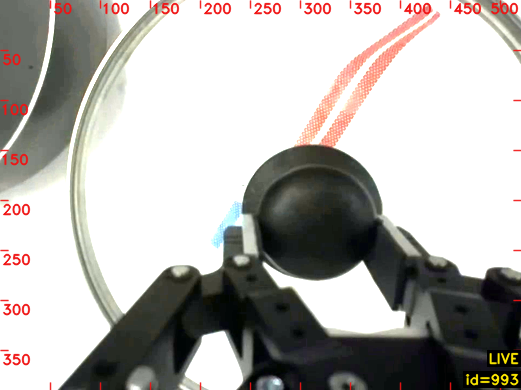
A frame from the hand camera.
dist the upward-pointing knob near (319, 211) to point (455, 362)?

Approximately 0.083 metres.

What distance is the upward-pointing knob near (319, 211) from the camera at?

Approximately 0.158 metres.

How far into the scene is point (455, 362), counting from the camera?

Approximately 0.080 metres.

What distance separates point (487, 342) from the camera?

Approximately 0.089 metres.

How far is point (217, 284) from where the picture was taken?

Approximately 0.121 metres.

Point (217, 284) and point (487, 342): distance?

Approximately 0.070 metres.

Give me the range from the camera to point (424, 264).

Approximately 0.129 metres.

